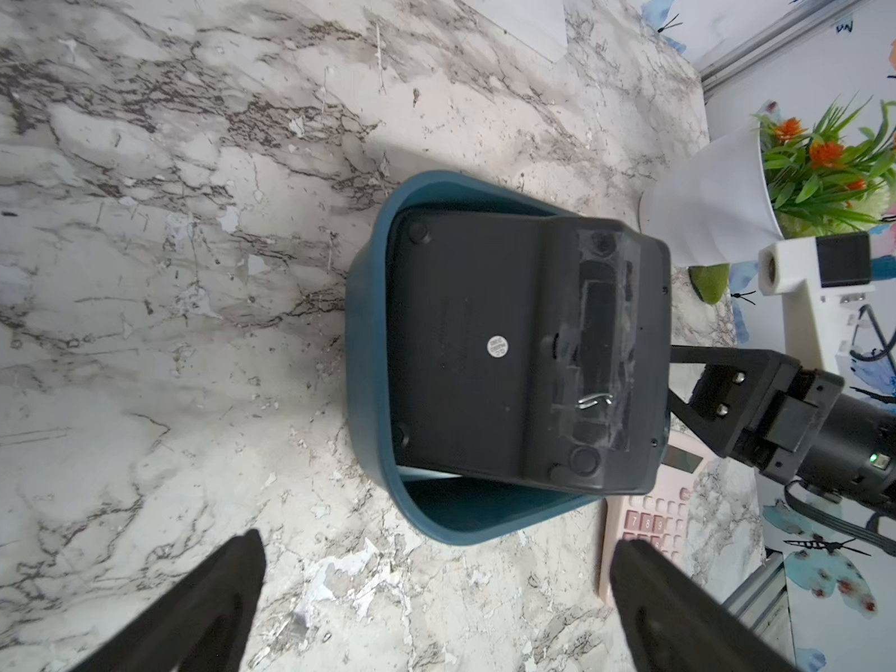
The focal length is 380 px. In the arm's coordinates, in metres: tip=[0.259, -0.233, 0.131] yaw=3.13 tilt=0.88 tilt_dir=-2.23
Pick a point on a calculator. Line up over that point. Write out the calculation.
Calculator: pixel (649, 516)
Where the gripper would land: (295, 489)
Gap right in the image ≈ 0.297 m
Gap up in the image ≈ -0.046 m
Image right, in the arm's axes = (cos(yaw), sin(yaw)) = (cos(3.13), sin(3.13)) = (-1.000, 0.012)
Image up, in the arm's axes = (-sin(yaw), cos(yaw)) = (-0.012, -1.000)
Move = gap right × image right + gap up × image up = 0.297 × (-1.000, 0.012) + (-0.046) × (-0.012, -1.000) = (-0.296, 0.050) m
New position = tip + move = (0.259, -0.233) + (-0.296, 0.050) = (-0.037, -0.183) m
Distance to move = √((-0.296)² + 0.050²) = 0.300 m
Already lined up (within 0.02 m)? 0.300 ≥ 0.02, so no
